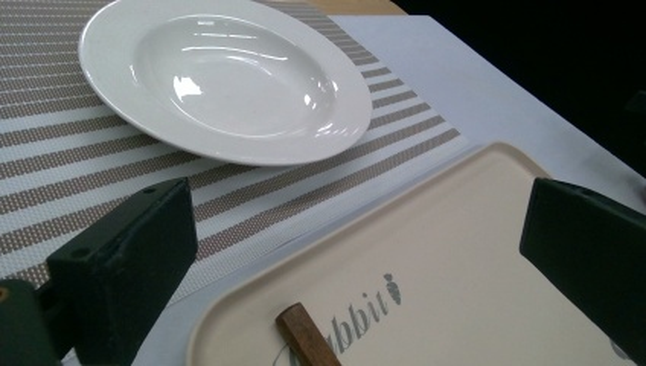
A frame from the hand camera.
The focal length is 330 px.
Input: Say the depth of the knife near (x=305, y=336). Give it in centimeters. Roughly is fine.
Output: 16 cm
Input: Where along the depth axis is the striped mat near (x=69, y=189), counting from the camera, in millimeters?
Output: 182 mm
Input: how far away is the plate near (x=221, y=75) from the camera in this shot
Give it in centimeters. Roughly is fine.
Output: 28 cm
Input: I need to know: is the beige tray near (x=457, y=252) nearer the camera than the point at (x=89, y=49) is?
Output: No
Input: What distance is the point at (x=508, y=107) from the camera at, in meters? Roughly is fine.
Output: 0.46 m
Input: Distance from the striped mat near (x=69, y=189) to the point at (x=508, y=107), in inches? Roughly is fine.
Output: 20 in
